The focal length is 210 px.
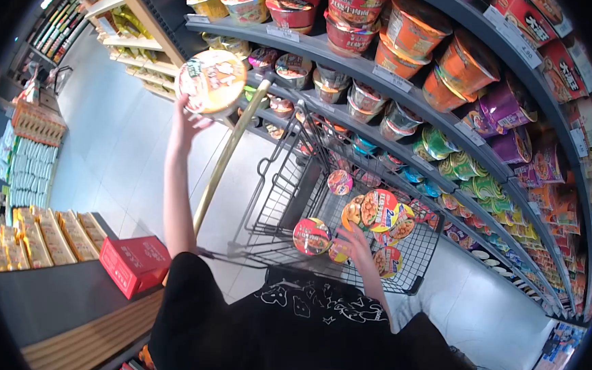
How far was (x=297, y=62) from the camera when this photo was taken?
66.0 centimetres

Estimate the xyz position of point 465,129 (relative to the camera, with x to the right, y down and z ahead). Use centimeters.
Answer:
(42.6, -14.5, 38.5)

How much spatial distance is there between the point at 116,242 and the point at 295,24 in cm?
149.0

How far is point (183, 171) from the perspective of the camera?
1.141ft

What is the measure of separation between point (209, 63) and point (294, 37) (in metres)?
0.258

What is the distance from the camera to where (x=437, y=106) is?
1.329ft

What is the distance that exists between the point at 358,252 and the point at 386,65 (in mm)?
449

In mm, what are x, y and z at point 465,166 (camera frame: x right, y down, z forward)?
(552, -67, 517)

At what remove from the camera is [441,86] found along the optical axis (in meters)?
0.344

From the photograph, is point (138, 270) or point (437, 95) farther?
point (138, 270)

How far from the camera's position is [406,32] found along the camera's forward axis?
0.272 meters

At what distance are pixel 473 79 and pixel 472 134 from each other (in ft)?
0.564

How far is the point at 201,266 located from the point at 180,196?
0.441ft

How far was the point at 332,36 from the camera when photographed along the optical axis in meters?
0.407

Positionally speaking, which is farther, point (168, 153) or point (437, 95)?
point (437, 95)

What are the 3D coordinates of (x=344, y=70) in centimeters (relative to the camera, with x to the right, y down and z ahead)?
(13.7, -32.7, 51.8)

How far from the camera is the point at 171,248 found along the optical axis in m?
0.333

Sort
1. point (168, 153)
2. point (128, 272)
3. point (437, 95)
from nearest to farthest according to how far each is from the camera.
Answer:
point (168, 153), point (437, 95), point (128, 272)

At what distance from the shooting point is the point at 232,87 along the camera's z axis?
33.2 cm

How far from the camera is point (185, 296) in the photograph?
1.063 feet

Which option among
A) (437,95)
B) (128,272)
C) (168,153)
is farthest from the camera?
(128,272)

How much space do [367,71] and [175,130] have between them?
0.453 metres
